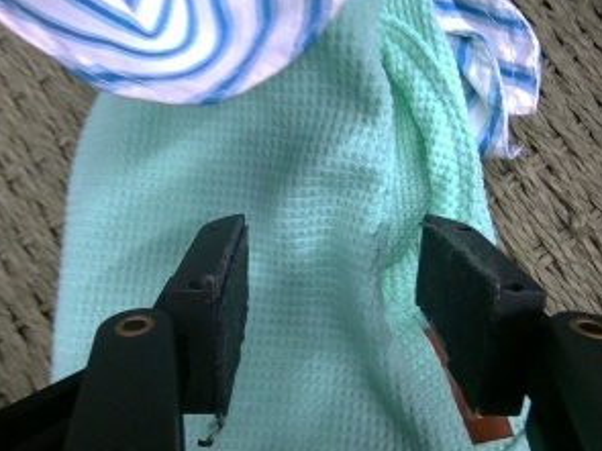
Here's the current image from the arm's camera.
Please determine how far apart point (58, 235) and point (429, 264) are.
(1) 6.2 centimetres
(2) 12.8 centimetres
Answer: (2) 12.8 centimetres
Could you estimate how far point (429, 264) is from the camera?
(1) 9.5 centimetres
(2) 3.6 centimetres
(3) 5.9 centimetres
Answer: (1) 9.5 centimetres
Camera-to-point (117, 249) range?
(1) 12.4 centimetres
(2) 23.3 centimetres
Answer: (1) 12.4 centimetres
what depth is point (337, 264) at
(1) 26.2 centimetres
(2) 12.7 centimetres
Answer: (2) 12.7 centimetres
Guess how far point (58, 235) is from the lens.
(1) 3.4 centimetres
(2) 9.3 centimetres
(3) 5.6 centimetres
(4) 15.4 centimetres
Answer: (4) 15.4 centimetres
